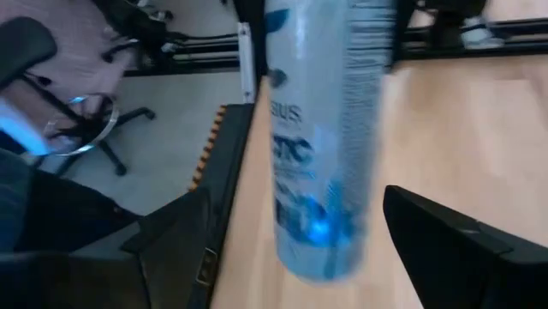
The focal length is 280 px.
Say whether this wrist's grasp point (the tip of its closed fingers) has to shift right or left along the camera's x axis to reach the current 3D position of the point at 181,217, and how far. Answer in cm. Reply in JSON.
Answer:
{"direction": "left", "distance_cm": 3.6}

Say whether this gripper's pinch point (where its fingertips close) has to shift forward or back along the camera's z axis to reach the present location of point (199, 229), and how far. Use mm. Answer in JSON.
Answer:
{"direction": "back", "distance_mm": 19}

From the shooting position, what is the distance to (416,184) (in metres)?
0.411

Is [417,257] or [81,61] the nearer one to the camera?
[417,257]

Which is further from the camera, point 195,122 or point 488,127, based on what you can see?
point 195,122

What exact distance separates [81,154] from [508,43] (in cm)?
190.7

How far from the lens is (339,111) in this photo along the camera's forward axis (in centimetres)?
12.1

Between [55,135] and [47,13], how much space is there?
2.680 feet

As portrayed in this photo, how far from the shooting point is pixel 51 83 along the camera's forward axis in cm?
151.8

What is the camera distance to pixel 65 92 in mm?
1626

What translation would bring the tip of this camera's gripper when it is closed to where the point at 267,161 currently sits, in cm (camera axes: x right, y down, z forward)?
(-2.5, -0.7, 37.3)

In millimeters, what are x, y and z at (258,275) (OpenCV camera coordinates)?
(-25, 167, 388)

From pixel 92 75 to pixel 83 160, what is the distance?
2.148 feet

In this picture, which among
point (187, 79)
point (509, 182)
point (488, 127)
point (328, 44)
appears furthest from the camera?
point (187, 79)

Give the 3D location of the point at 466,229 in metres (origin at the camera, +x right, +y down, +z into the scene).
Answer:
(0.050, 0.019, 0.072)

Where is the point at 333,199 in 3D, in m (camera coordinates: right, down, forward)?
(0.028, 0.021, 0.135)

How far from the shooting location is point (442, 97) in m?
0.481

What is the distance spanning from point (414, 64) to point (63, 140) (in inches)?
70.01

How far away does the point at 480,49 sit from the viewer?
0.500 m

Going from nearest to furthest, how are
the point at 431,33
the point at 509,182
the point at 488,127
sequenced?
the point at 509,182 < the point at 488,127 < the point at 431,33

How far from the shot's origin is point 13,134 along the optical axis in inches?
54.97

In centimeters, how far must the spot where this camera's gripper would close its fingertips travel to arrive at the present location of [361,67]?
6.0

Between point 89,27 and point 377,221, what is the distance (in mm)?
2420

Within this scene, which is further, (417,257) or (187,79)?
(187,79)

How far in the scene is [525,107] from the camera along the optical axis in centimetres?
44.2

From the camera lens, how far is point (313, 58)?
0.365 feet

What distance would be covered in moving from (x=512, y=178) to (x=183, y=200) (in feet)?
1.552
